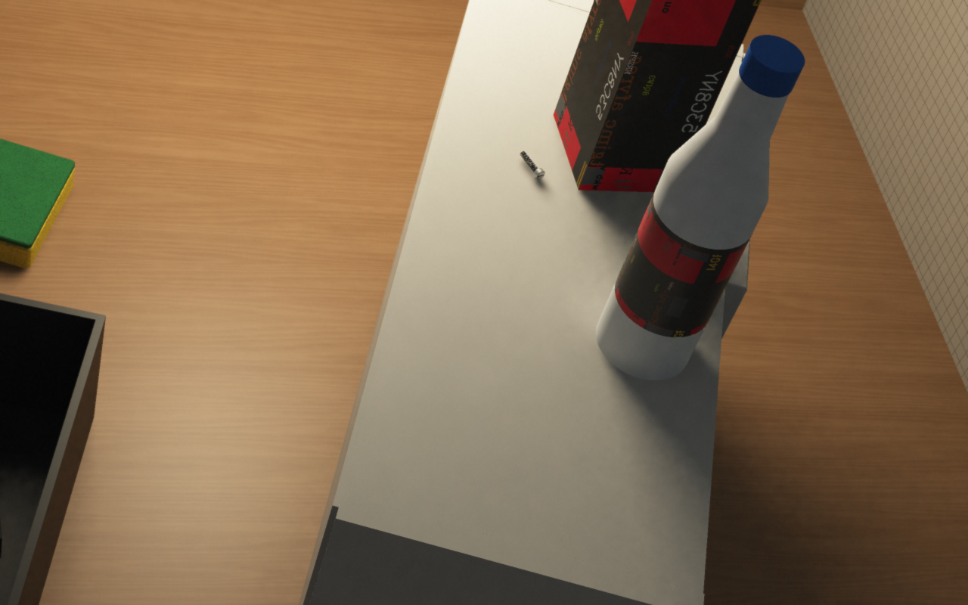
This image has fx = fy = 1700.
Operator: Between the bottle at (699, 221) and the bolt at (536, 170), what's closest to the camera?
Robot: the bottle
Operator: So how far away from us is the surface at (760, 551) in this picture (metres)?
Robot: approx. 1.38 m
Operator: distance camera the surface at (506, 204)
(Unit: metres)
Robot: approx. 1.10 m
Operator: I'm trying to figure out how much farther back the surface at (107, 470) is than the surface at (662, 603). Any idea (metres)?
Robot: approx. 0.37 m
Operator: How much distance lies between the bottle at (699, 221) and the bolt at (536, 170), point to point (metres)?
Robot: approx. 0.21 m
Operator: how far is the surface at (72, 176) from the surface at (506, 204) in real life
(Unit: metres)
Robot: approx. 0.51 m
Operator: Estimate the real-world distance between the surface at (72, 353) and the surface at (107, 470). (Unit: metres)
Robot: approx. 0.10 m
Operator: Tell me how far into the scene the surface at (72, 176) sits, measured from the camera. (Unit: metres)
Robot: approx. 1.45 m
